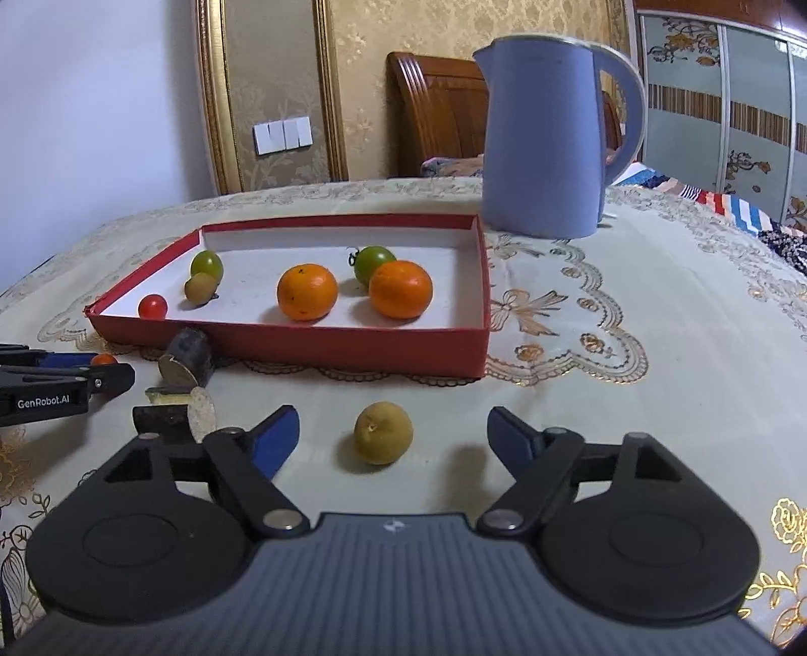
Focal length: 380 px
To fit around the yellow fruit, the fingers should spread 2.6 cm.
